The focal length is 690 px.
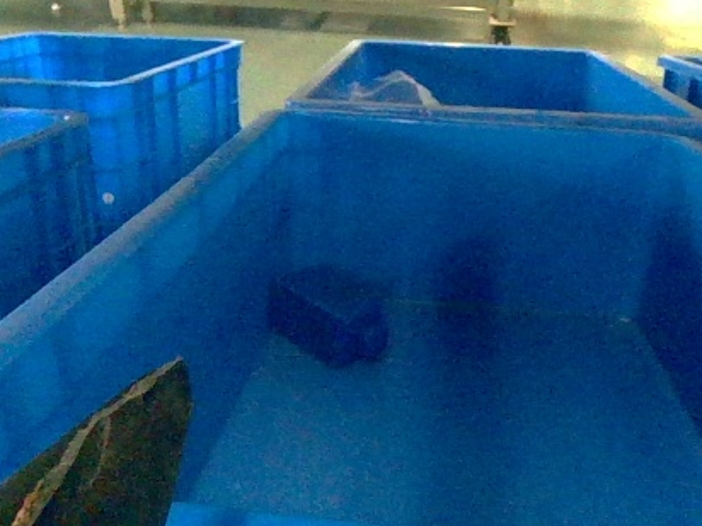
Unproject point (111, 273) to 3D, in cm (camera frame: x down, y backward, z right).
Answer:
(0.4, -26.5, -8.8)

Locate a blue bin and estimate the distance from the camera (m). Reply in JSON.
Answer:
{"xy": [24, 385], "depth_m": 0.213}

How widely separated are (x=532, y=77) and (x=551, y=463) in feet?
2.22

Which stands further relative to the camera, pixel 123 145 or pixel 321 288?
pixel 123 145

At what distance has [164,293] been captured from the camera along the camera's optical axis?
1.039ft

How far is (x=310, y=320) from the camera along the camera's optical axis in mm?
493

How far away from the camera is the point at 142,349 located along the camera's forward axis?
0.974 feet

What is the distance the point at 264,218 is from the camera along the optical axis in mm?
486

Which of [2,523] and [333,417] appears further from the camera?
[333,417]

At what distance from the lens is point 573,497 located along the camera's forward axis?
37.4 cm

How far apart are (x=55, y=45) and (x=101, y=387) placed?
35.94 inches

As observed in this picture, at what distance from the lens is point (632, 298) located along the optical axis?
0.53 m

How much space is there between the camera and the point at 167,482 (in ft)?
0.33

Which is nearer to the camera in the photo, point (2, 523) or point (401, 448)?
point (2, 523)

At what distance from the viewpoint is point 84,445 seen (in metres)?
0.08

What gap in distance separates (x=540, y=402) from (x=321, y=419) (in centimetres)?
14.5

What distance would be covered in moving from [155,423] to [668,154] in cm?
48.0

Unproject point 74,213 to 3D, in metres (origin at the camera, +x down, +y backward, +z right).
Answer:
(-0.036, -0.514, -0.197)
